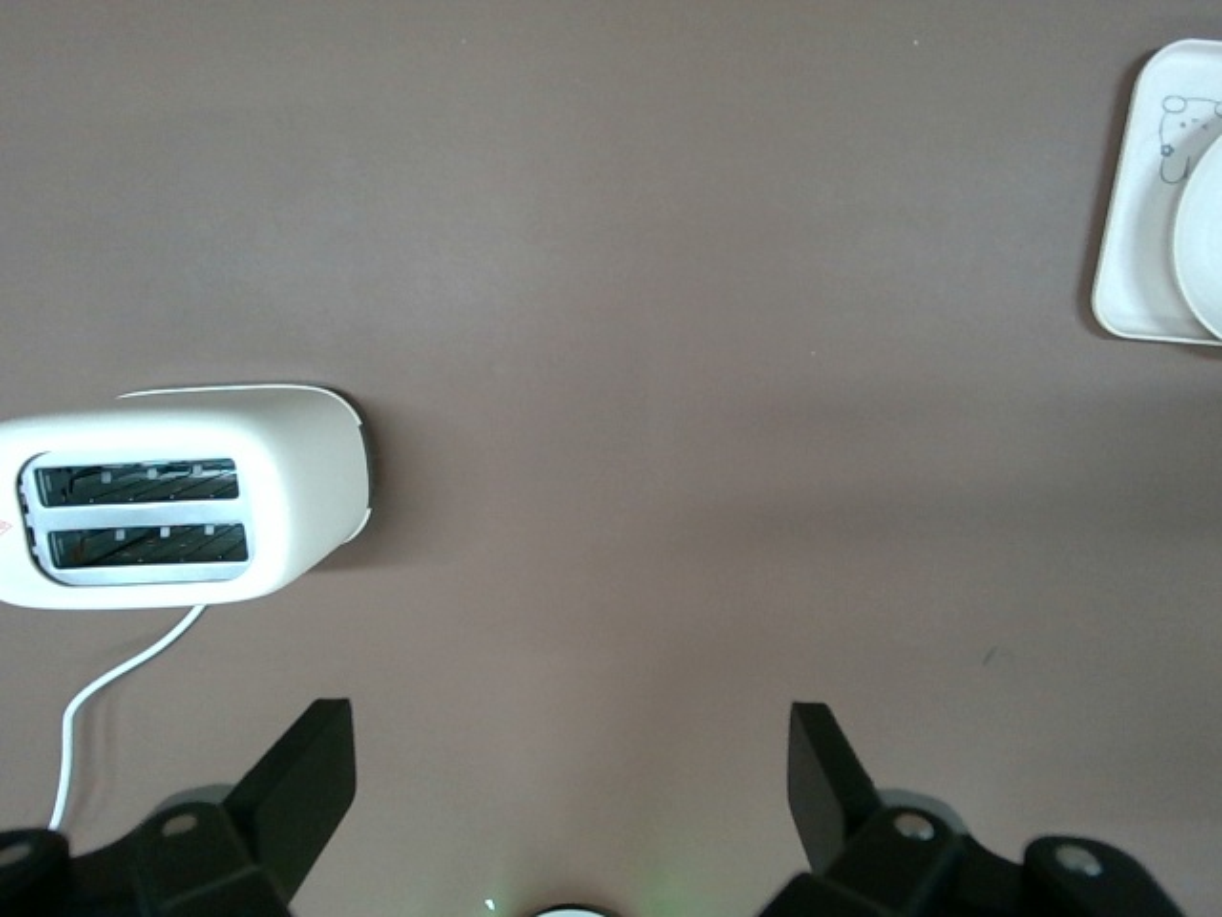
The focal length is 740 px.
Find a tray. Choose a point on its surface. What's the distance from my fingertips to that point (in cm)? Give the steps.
Where the fingertips would meet: at (570, 746), depth ≈ 16.4 cm
Tray: at (1137, 249), depth ≈ 57.7 cm
Forward = object depth - fingertip depth = 57.7 - 16.4 = 41.3 cm
Right of the fingertips ≈ 41.9 cm
Down from the fingertips ≈ -23.3 cm
Distance = √(forward² + right² + down²) = √(41.3² + 41.9² + (-23.3)²) = 63.3 cm
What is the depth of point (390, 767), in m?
0.678
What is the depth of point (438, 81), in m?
0.565
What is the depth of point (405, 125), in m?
0.571
